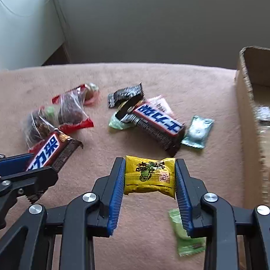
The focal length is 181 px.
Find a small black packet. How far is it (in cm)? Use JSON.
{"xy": [124, 94], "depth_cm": 24.8}
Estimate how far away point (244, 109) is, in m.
0.179
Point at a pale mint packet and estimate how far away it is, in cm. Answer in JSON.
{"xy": [197, 131], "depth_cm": 20.2}
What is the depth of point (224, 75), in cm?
27.0
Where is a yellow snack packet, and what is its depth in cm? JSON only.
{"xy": [149, 173], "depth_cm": 11.2}
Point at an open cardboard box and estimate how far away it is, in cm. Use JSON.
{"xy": [249, 119], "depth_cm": 15.6}
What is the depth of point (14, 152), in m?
0.208
